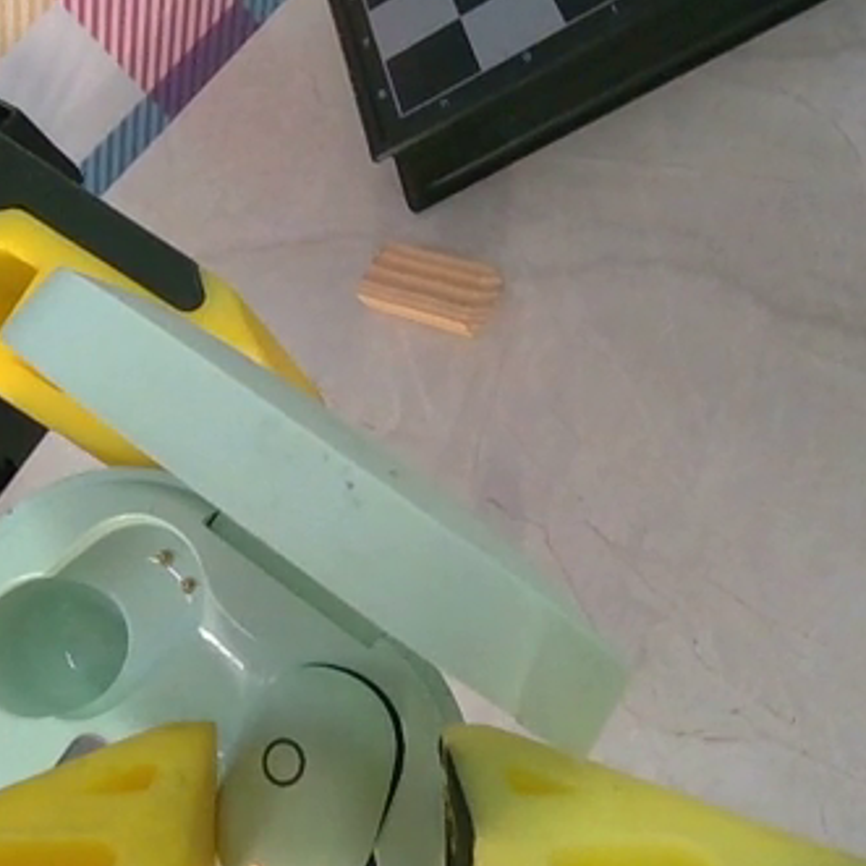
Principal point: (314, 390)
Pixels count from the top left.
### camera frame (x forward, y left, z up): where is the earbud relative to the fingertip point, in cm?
[0.2, 0.1, 0.1]

